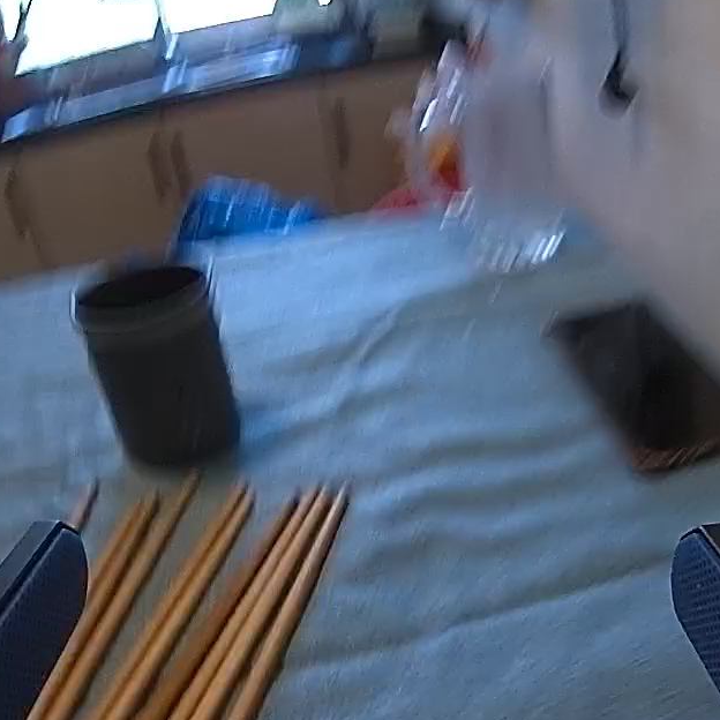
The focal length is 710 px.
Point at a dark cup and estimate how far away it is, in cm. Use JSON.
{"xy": [159, 368], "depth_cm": 35.8}
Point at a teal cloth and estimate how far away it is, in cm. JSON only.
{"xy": [509, 680], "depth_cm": 24.3}
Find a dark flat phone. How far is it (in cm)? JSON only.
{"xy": [659, 385], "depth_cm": 38.3}
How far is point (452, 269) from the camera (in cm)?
58.1
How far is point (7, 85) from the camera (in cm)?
168.7
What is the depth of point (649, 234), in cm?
77.4
